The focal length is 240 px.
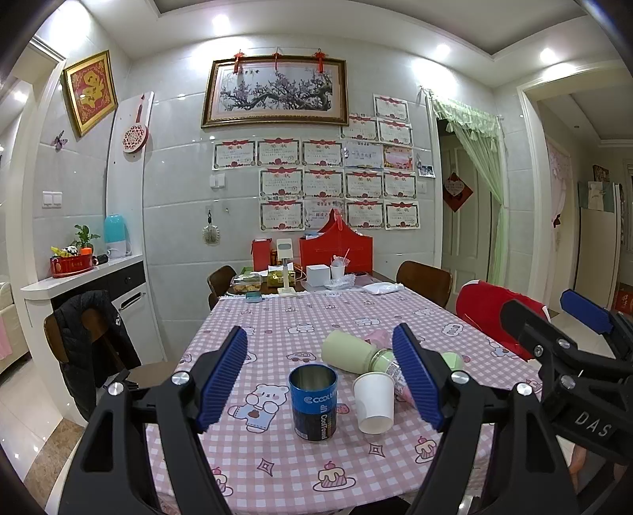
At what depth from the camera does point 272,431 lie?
32.1cm

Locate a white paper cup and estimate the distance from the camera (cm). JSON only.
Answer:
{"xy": [374, 401], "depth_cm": 32.3}

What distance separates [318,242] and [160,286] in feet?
3.678

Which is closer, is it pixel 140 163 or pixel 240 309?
pixel 240 309

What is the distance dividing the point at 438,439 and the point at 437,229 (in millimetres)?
1687

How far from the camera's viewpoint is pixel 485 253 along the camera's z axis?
81.06 inches

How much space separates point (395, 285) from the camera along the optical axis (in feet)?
3.460

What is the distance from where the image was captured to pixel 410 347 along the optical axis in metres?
0.099

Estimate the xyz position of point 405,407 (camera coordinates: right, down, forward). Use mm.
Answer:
(155, 255, 362)

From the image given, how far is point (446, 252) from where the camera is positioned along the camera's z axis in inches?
96.53

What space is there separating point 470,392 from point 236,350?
99 mm

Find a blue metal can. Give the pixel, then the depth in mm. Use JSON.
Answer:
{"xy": [313, 401], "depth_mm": 281}

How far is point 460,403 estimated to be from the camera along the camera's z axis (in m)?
0.062

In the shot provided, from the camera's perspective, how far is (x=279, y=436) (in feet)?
1.020

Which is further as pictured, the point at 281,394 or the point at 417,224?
the point at 417,224

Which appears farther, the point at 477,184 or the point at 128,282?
the point at 477,184

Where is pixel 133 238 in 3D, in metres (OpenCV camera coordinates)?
(-1.255, -0.175, 1.303)

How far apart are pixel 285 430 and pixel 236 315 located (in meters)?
0.541

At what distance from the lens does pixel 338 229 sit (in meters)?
1.340
